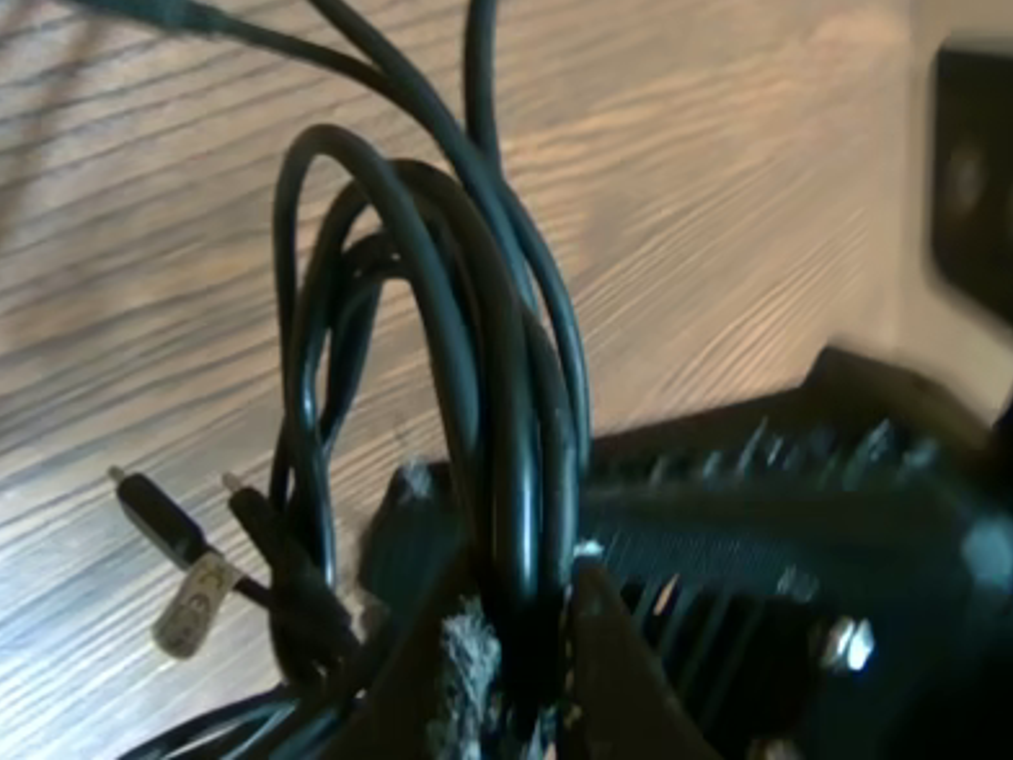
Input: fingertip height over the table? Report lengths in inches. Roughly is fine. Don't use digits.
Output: seven inches
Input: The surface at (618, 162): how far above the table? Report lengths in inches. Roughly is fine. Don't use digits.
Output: zero inches
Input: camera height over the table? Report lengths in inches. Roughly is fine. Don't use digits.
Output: nine inches
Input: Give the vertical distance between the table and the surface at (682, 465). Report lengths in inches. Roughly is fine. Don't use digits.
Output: seven inches
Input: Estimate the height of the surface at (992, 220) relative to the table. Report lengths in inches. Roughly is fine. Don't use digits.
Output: eight inches
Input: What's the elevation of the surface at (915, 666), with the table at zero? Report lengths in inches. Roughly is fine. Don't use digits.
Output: eight inches
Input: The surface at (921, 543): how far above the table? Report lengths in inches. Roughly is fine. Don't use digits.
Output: eight inches
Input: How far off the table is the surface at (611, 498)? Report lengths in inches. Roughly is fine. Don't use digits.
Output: seven inches
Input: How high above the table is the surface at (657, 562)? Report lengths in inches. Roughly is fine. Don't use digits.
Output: seven inches
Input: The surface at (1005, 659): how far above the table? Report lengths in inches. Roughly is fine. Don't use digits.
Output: eight inches
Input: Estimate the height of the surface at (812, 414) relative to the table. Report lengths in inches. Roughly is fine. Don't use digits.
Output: seven inches
